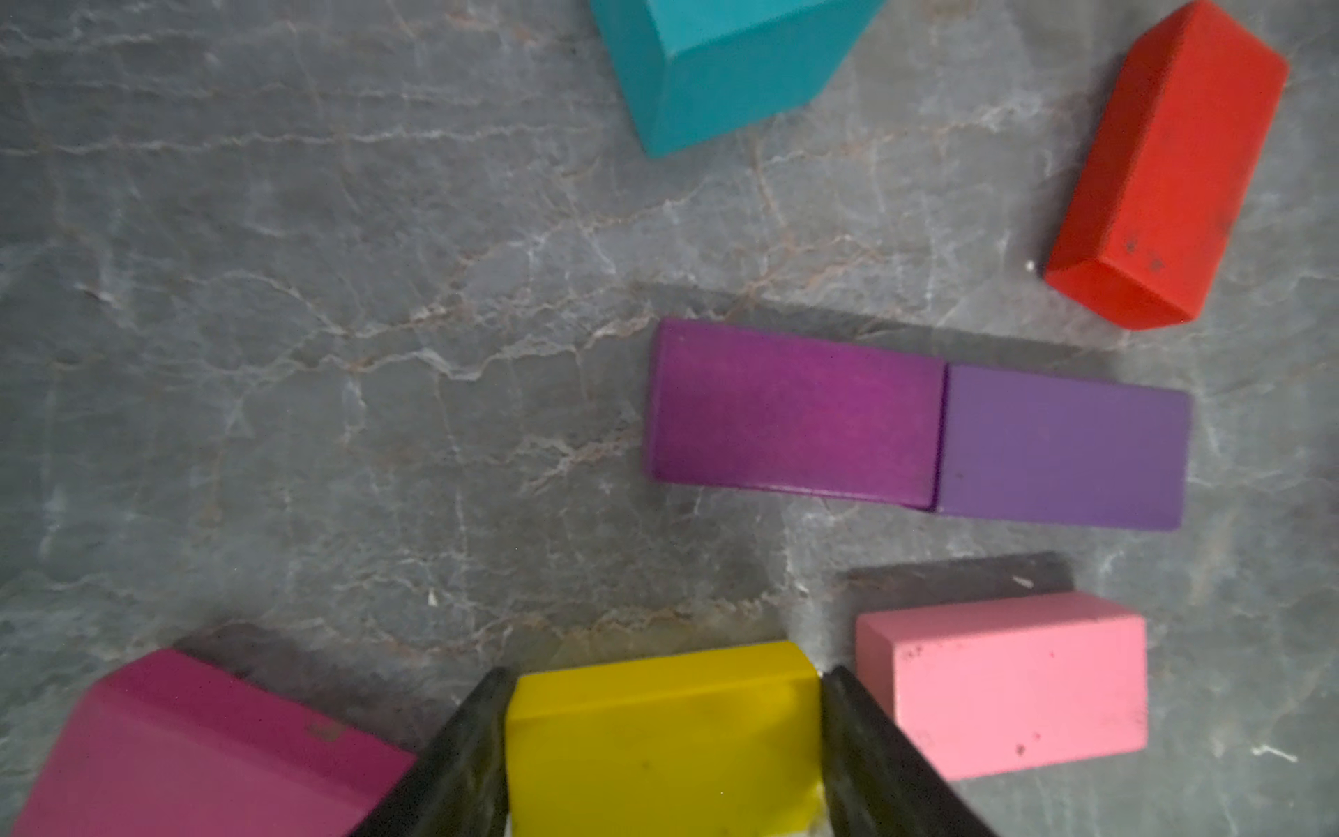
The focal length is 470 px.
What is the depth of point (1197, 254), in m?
0.103
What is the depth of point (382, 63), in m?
0.093
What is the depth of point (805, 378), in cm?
9.1
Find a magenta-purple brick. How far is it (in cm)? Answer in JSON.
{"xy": [793, 413], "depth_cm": 9.0}
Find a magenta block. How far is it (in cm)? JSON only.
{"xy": [196, 747], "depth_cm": 7.7}
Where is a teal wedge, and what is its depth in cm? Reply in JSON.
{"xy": [724, 65], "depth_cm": 7.8}
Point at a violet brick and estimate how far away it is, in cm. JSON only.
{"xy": [1062, 445], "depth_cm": 9.8}
